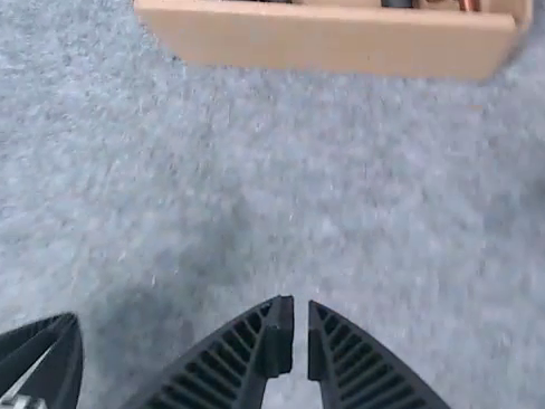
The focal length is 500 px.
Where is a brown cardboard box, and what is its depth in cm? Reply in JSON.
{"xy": [337, 29], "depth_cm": 24.7}
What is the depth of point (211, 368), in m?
0.105
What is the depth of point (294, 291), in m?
0.296
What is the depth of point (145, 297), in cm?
30.5
